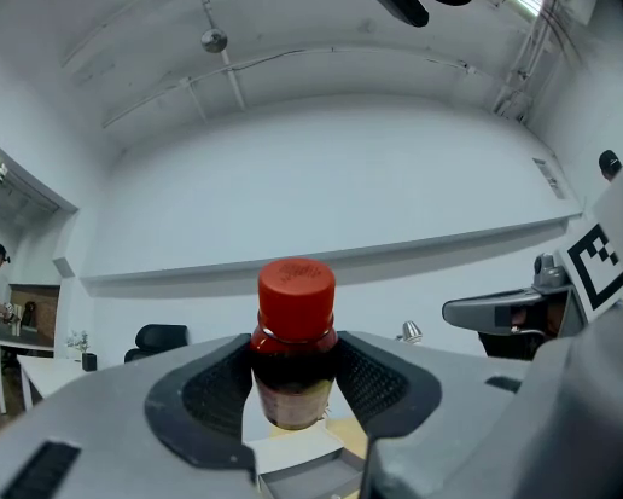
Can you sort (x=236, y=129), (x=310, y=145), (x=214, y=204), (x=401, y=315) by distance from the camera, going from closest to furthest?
(x=401, y=315) < (x=214, y=204) < (x=310, y=145) < (x=236, y=129)

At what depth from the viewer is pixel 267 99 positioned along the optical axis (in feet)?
4.839

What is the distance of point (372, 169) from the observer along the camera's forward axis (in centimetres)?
113.5

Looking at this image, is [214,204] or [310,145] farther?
[310,145]

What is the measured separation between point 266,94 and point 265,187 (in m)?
1.188

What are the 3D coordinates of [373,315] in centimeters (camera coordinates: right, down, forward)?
(34.3, 36.2, 95.7)

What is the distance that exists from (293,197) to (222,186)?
1.694 ft

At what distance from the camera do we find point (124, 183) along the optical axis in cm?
123.0

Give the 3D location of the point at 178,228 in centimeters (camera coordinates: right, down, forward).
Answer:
(-86.8, -13.3, 100.4)

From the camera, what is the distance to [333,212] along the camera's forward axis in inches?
39.92

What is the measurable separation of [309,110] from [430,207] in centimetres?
131.0

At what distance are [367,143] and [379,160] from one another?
19.4cm

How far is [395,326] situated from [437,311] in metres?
0.283

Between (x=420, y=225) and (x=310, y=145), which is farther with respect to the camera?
(x=310, y=145)

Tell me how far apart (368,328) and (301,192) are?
2.822ft

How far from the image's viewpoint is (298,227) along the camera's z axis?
98.2cm

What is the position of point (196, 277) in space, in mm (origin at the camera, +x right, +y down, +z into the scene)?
(-751, 188, 1050)

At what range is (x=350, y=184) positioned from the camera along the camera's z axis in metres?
1.089

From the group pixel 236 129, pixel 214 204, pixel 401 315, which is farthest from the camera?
pixel 236 129

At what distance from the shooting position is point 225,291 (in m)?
1.016

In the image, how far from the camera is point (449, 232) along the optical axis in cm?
95.9

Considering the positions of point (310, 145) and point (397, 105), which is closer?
point (310, 145)

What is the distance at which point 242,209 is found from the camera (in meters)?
1.038
